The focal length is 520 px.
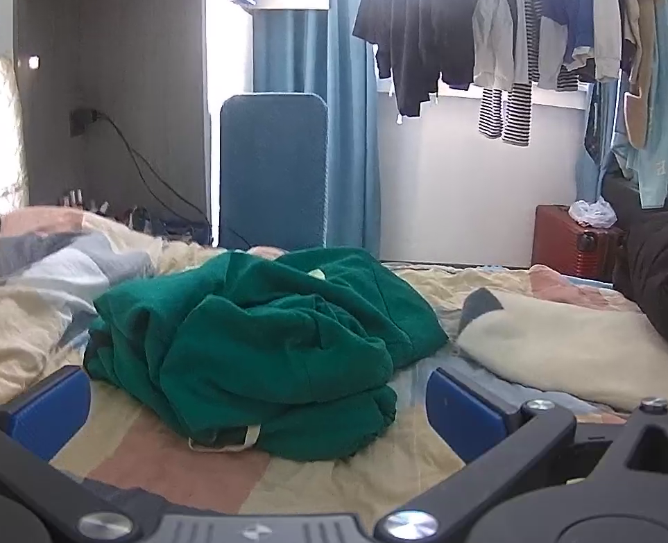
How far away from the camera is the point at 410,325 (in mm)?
845

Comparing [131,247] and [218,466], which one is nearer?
[218,466]

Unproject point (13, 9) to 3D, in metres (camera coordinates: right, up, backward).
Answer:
(-0.946, 0.803, -1.240)

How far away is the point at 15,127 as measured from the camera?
1.289 m

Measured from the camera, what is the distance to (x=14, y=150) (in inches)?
50.83

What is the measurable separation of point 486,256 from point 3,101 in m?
2.544

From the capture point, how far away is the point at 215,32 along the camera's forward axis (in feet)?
6.023

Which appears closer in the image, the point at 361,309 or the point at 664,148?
the point at 361,309

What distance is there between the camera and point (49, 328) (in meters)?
0.791

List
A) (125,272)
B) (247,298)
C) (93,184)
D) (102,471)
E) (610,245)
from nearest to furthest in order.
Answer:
(102,471) → (247,298) → (125,272) → (93,184) → (610,245)

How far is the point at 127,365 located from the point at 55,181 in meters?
1.197

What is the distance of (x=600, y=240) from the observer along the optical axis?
91.57 inches

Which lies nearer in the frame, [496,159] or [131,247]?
[131,247]

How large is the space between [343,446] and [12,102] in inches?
51.95

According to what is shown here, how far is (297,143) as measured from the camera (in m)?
1.827

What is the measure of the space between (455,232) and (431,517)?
116.44 inches

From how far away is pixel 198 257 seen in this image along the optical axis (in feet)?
4.180

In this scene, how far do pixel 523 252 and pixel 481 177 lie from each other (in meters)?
0.508

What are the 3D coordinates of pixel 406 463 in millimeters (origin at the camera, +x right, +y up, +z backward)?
(94, -235, -620)

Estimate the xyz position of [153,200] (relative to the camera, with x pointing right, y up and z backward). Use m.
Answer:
(-0.683, 0.271, -1.924)

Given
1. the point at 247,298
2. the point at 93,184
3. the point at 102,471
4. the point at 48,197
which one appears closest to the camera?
the point at 102,471

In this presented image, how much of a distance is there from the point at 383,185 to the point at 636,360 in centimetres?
221.3

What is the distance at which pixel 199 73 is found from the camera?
1756mm
